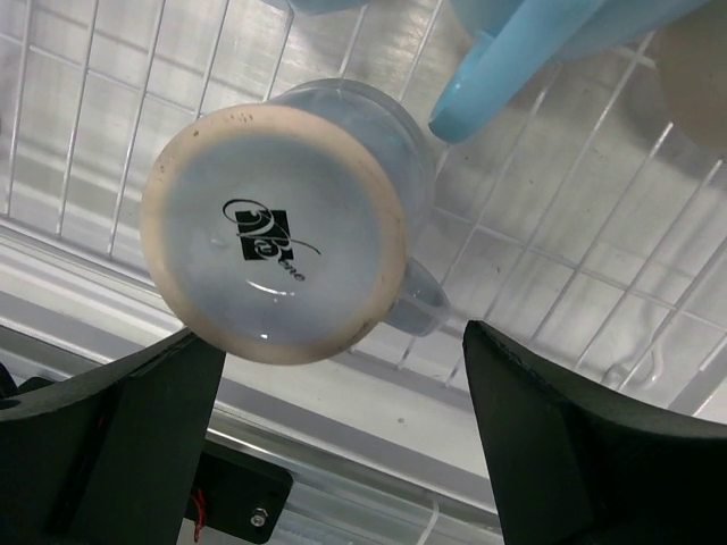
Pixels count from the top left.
Can you tell if point (x=339, y=261) is more than 6.1 cm away from the camera?
[a] Yes [b] No
[a]
From the camera, how far is point (x=544, y=156)?
[a] 22.7 cm [b] 14.4 cm [c] 56.3 cm [d] 35.7 cm
[a]
Which lies at a shorter distance from the camera: point (x=300, y=345) or point (x=225, y=426)?
[a] point (x=300, y=345) [b] point (x=225, y=426)
[a]
Compared with point (x=261, y=231), is point (x=573, y=312) closer to the camera?
[a] No [b] Yes
[a]
what is distance of point (x=498, y=291) to the camera
[a] 12.1 cm [b] 25.5 cm [c] 5.7 cm
[b]
